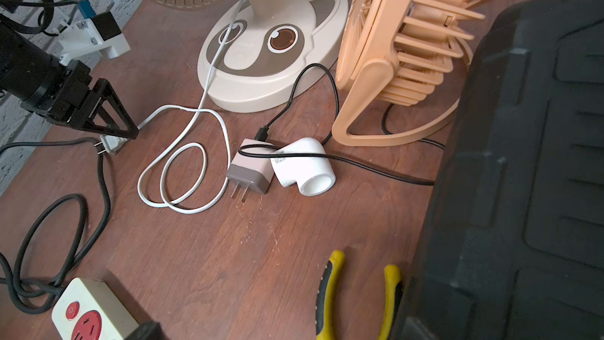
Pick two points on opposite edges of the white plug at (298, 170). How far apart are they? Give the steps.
Physical span ≈ 4.6 cm
Edge pixels: (278, 180), (326, 159)
Span in pixels = √((326 - 278)² + (180 - 159)²) = 52 px
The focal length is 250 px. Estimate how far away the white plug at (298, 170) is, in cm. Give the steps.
Distance from the camera = focal length × physical span / span in pixels = 250 × 4.6 / 52 = 22.1 cm
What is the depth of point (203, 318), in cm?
23.5
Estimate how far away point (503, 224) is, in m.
0.116
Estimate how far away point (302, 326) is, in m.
0.197
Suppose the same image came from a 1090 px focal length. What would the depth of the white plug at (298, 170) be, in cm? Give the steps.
Distance from the camera = focal length × physical span / span in pixels = 1090 × 4.6 / 52 = 96.4 cm
